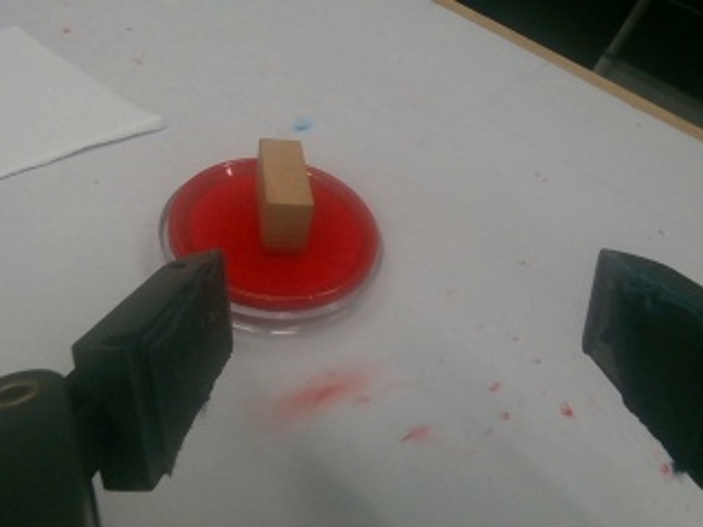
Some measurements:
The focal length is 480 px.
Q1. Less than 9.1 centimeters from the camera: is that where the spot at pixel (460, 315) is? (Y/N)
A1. N

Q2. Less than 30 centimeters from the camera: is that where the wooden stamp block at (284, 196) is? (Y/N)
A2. Y

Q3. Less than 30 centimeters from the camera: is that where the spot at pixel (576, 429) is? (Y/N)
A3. Y

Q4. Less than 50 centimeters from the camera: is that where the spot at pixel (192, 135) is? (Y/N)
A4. Y

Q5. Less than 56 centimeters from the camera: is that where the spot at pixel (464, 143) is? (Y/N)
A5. Y

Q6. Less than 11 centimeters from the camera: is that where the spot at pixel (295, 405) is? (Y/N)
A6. N

